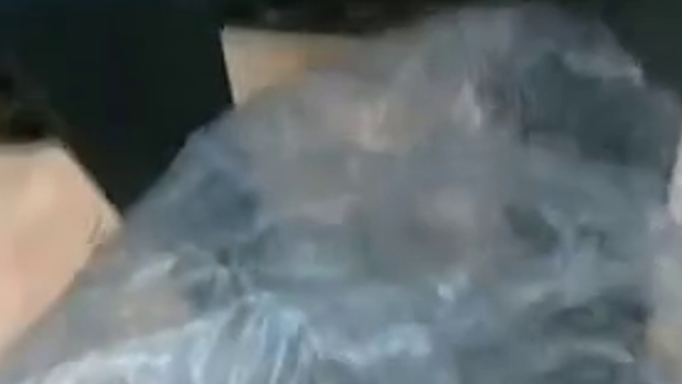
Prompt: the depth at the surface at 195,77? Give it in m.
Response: Roughly 0.119 m.

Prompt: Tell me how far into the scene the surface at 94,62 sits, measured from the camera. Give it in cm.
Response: Roughly 11.5 cm.

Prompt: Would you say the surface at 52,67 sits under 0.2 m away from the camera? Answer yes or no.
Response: Yes.

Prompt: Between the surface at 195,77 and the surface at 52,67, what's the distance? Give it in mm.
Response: Roughly 18 mm.

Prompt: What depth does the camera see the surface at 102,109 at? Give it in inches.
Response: Roughly 4.6 in.

